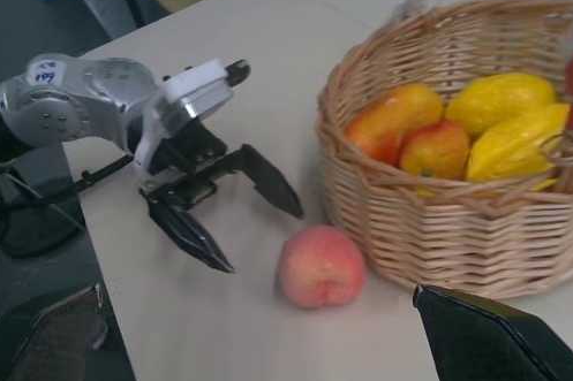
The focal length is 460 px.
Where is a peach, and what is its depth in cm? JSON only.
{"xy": [323, 266], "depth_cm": 30.0}
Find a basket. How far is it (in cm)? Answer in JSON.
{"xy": [464, 236], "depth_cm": 26.2}
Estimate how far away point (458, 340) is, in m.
0.085
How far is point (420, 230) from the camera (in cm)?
26.8
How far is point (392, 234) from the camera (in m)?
0.285
